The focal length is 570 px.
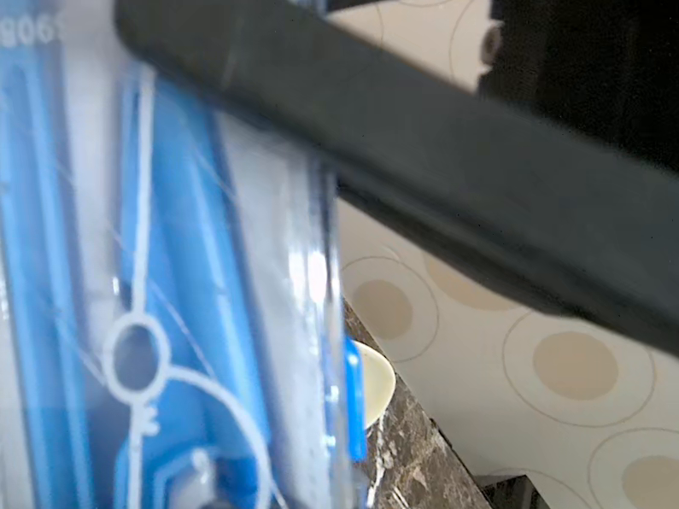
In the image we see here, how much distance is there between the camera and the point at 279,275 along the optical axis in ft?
0.219

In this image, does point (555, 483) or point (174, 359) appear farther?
point (555, 483)

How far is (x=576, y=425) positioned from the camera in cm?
57.5

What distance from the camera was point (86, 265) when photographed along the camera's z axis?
0.060 m

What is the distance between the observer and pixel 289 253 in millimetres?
67

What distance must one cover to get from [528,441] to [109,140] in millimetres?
588

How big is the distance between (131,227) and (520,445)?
58.7 centimetres

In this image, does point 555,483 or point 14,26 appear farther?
point 555,483

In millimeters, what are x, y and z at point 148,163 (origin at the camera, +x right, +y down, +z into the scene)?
(-21, -10, 61)

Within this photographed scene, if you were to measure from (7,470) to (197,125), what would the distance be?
0.043 meters

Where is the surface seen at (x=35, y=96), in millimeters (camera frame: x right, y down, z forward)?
(-33, -17, 57)

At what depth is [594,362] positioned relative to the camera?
55.3 centimetres

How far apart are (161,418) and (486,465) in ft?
1.950

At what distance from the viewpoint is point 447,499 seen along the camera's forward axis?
1.618ft

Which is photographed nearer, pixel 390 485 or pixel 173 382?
pixel 173 382

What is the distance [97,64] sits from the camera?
0.058 m

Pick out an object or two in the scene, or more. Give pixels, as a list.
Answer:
- upright blue-and-clear plastic compass case (155, 254)

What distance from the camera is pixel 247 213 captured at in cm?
6.5
